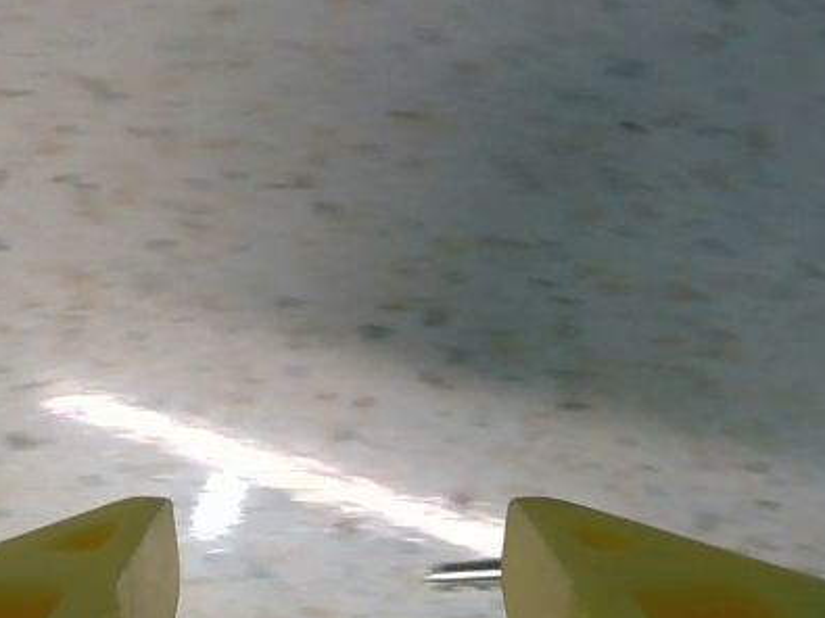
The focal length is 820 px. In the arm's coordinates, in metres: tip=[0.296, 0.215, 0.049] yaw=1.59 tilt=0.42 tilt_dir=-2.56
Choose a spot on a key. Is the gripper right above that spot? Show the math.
Key: at (462, 571)
Going straight down, the gripper lands at: (394, 421)
Error right in the image ≈ 0.011 m
Error up in the image ≈ -0.025 m
Image right, in the arm's axes = (cos(yaw), sin(yaw)) = (cos(1.59), sin(1.59)) = (-0.019, 1.000)
Image up, in the arm's axes = (-sin(yaw), cos(yaw)) = (-1.000, -0.019)
Move = error right × image right + error up × image up = 0.011 × (-0.019, 1.000) + (-0.025) × (-1.000, -0.019) = (0.025, 0.011) m
Target = tip + move = (0.296, 0.215) + (0.025, 0.011) = (0.321, 0.226) m
Length of the move = √(0.025² + 0.011²) = 0.027 m
Lined up (within 0.02 m)? 0.027 ≥ 0.02, so no
